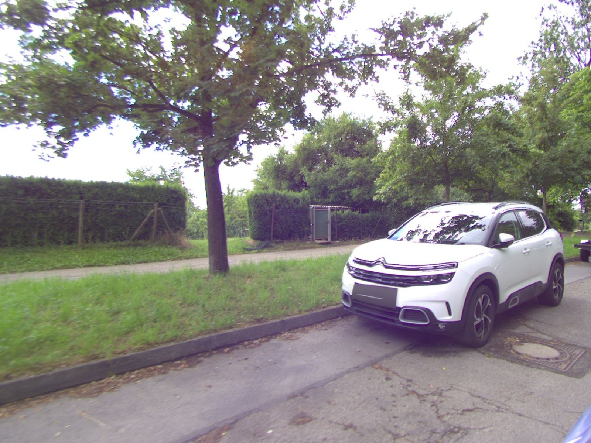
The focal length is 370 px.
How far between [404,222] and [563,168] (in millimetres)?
11791

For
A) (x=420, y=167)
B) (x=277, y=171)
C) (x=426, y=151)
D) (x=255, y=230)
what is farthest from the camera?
(x=277, y=171)

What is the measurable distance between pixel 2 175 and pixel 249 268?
9109 millimetres

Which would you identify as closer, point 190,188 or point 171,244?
point 171,244

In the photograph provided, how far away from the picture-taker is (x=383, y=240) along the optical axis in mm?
5165

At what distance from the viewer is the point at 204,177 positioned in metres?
6.90

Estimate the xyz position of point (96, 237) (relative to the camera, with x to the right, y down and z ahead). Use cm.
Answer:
(-679, 54, 1292)

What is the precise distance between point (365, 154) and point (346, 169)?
5.90ft

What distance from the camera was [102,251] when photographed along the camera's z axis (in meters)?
12.1

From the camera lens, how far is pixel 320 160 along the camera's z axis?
24660mm

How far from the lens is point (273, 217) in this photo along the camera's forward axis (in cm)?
1646

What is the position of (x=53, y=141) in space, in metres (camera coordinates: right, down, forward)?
(-4.38, -1.40, 6.85)

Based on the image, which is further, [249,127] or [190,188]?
[190,188]

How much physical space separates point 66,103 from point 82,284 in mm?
2650

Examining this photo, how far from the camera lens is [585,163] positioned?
45.3ft

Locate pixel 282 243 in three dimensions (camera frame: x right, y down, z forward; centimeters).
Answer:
(-59, 94, 1667)

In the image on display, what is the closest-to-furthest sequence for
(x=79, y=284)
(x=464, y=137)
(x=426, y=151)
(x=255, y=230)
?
(x=79, y=284), (x=464, y=137), (x=426, y=151), (x=255, y=230)

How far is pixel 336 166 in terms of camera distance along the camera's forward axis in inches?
914

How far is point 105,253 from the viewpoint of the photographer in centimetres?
1205

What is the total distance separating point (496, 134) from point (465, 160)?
54.3 inches

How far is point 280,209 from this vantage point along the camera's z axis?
663 inches

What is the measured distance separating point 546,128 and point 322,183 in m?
13.3

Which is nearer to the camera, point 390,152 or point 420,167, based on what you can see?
point 390,152
